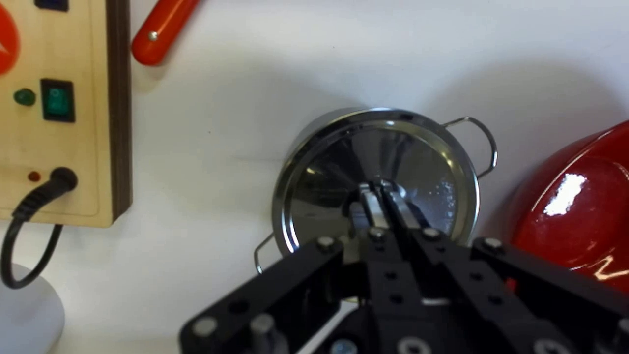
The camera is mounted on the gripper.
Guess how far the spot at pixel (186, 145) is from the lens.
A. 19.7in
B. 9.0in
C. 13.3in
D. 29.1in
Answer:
B. 9.0in
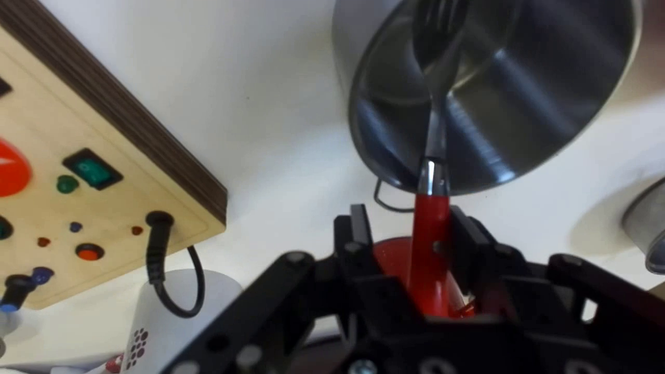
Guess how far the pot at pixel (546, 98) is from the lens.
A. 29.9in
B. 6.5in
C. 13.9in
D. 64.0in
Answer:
B. 6.5in
